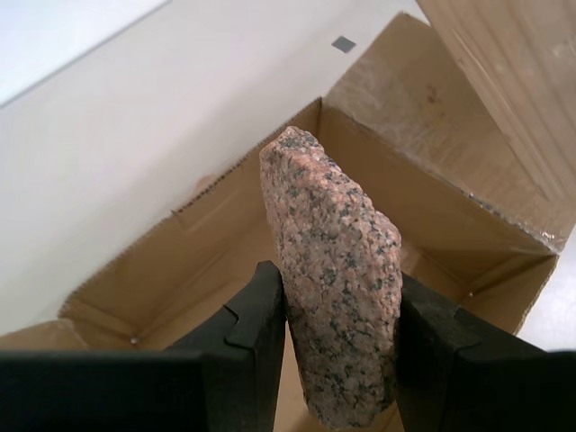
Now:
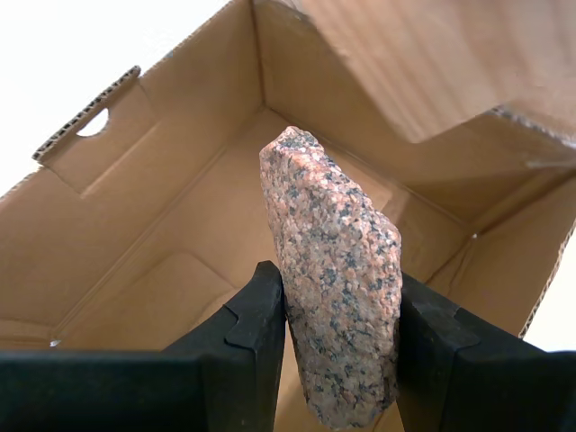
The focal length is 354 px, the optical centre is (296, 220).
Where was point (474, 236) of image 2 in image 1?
[470, 294]
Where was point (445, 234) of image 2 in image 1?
[447, 290]
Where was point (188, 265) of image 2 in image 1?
hidden
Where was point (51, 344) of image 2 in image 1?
[131, 341]
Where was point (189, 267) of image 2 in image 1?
hidden
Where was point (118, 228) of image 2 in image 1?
[197, 256]
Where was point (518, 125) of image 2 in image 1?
[504, 221]
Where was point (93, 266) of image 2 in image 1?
[173, 284]
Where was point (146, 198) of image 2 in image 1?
[219, 236]
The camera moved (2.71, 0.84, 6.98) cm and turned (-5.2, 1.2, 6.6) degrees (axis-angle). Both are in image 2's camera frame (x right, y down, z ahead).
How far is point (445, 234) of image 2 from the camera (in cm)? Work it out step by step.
Match in image 1: (447, 290)
Lens distortion: small
Corrected for the turn = (447, 290) rotated by (5.2, -1.2, -6.6) degrees = (442, 240)
Parallax in y = 240 - 234 = 6 px, too small to triangulate
Estimated depth ≈ 24.8 cm
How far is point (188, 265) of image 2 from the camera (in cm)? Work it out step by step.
Match in image 1: hidden, so can't triangulate
Estimated depth ≈ 24.0 cm
